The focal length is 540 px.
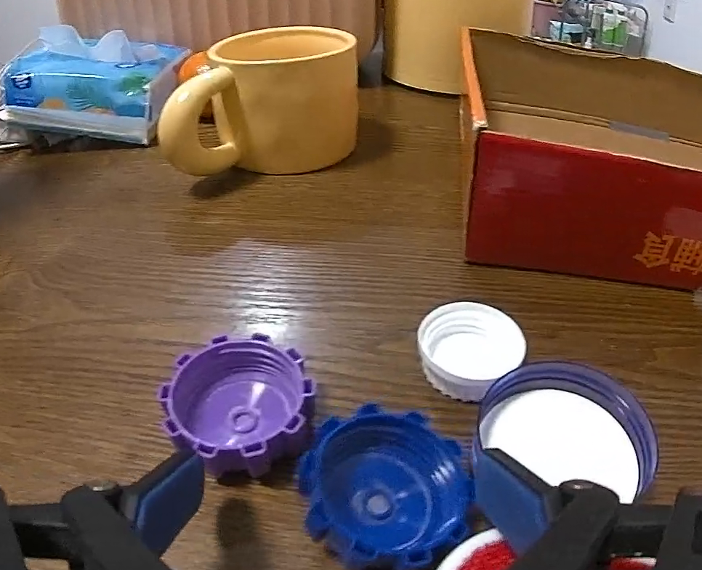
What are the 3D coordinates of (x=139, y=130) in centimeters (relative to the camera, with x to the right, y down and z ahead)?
(-16.0, -12.0, 38.0)

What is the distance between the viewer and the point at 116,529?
77 mm

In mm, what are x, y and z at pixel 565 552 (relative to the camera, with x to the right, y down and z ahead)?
(33, 41, 72)

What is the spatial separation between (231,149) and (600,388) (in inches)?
10.20

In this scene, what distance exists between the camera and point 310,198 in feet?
1.054

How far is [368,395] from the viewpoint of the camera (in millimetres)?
207

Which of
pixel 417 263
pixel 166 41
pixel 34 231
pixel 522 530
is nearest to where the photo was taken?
pixel 522 530

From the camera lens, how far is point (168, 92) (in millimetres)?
400

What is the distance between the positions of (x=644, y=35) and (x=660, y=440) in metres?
2.060

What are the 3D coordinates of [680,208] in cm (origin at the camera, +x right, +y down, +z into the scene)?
(15.5, -3.8, 22.1)

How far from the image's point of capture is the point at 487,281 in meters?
0.260

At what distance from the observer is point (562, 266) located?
0.258 metres

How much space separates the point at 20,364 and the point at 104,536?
0.603 feet

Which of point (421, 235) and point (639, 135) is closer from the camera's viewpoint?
point (421, 235)

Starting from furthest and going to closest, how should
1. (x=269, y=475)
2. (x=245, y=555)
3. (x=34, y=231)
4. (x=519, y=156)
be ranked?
(x=34, y=231) > (x=519, y=156) > (x=269, y=475) > (x=245, y=555)

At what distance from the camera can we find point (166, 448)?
0.611 feet

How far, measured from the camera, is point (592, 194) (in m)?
0.228

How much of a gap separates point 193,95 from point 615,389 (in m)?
0.262

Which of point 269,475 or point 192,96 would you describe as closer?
point 269,475

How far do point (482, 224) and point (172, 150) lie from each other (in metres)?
0.180

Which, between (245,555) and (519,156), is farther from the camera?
(519,156)

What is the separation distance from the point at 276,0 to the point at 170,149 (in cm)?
21.2

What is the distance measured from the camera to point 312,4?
42.4 cm
